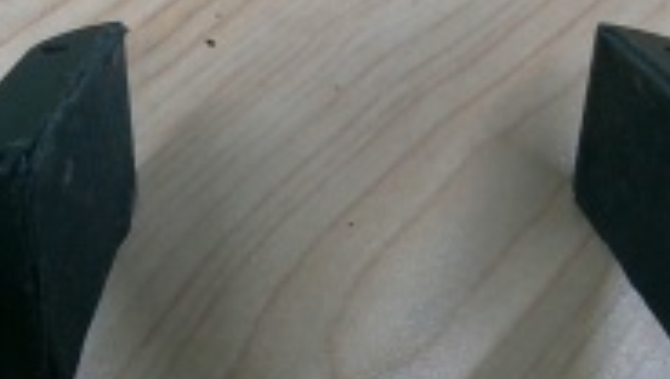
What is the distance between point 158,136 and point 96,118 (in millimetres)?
26

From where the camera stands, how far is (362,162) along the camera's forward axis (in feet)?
0.360

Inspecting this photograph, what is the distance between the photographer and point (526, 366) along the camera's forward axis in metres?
0.102

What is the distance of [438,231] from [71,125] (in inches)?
2.03

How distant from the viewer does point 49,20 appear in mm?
115

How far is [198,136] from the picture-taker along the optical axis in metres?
0.110

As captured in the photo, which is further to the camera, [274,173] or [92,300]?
[274,173]

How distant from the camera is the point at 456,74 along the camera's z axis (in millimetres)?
115

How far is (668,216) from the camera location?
81mm

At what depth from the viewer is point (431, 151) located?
11.1cm

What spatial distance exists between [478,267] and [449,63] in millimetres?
30

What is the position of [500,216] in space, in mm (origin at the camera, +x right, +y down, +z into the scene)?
(22, 3, 108)

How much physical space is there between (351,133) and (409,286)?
2.3cm

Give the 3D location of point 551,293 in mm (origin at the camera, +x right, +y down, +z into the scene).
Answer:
(28, 13, 105)

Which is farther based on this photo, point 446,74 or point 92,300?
point 446,74

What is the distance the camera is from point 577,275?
0.347 ft

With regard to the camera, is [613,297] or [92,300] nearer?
[92,300]

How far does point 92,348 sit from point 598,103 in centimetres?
6.8

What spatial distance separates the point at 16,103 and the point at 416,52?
0.061m

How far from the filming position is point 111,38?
0.293 feet

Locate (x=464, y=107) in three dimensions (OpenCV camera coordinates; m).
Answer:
(0.018, -0.012, 0.113)
